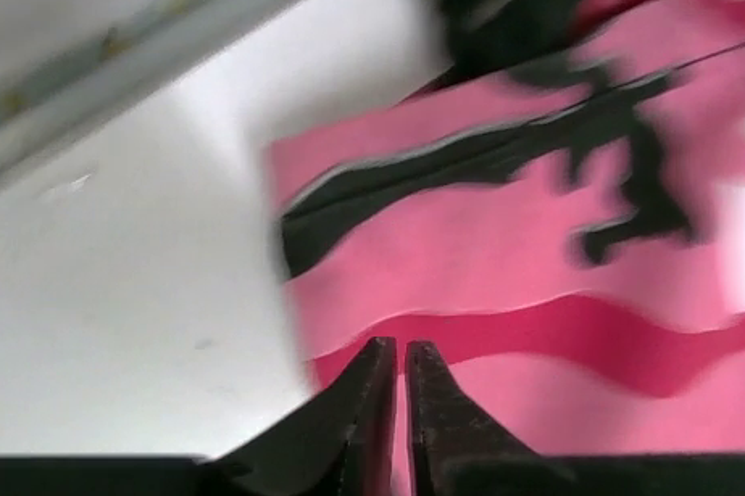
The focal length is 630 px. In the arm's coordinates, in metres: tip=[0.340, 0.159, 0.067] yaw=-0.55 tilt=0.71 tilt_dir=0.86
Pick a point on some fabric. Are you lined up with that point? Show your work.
Fabric: at (652, 232)
Spot straight below the gripper: (380, 300)
Offset right in the picture ≈ 0.089 m
Offset up in the picture ≈ 0.021 m
Picture right, in the arm's axes = (cos(yaw), sin(yaw)) = (cos(-0.55), sin(-0.55)) = (0.853, -0.523)
Picture up, in the arm's axes = (-sin(yaw), cos(yaw)) = (0.523, 0.853)
Move = offset right × picture right + offset up × picture up = 0.089 × (0.853, -0.523) + 0.021 × (0.523, 0.853) = (0.087, -0.029) m
New position = tip + move = (0.340, 0.159) + (0.087, -0.029) = (0.427, 0.130) m
Distance to move = √(0.087² + (-0.029)²) = 0.092 m
Lined up (within 0.02 m)? 0.092 ≥ 0.02, so no
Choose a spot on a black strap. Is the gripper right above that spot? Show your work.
Black strap: at (508, 15)
Spot straight below the gripper: (380, 300)
Offset right in the picture ≈ 0.039 m
Offset up in the picture ≈ 0.087 m
Picture right, in the arm's axes = (cos(yaw), sin(yaw)) = (cos(-0.55), sin(-0.55)) = (0.853, -0.523)
Picture up, in the arm's axes = (-sin(yaw), cos(yaw)) = (0.523, 0.853)
Move = offset right × picture right + offset up × picture up = 0.039 × (0.853, -0.523) + 0.087 × (0.523, 0.853) = (0.079, 0.054) m
New position = tip + move = (0.340, 0.159) + (0.079, 0.054) = (0.419, 0.213) m
Distance to move = √(0.079² + 0.054²) = 0.096 m
Lined up (within 0.02 m)? 0.096 ≥ 0.02, so no
